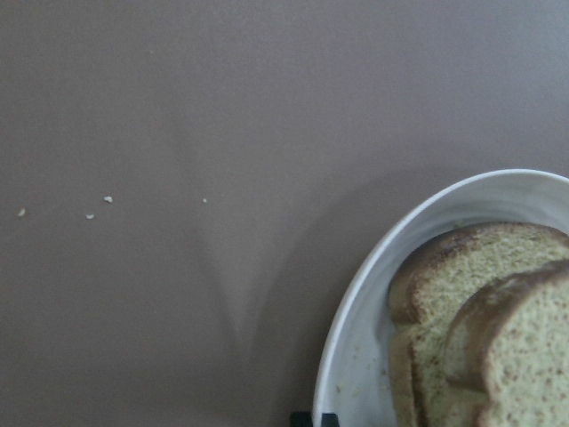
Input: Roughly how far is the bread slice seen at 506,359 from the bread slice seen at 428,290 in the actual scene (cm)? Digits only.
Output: 3.6
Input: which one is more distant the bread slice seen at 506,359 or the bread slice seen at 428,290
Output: bread slice seen at 428,290
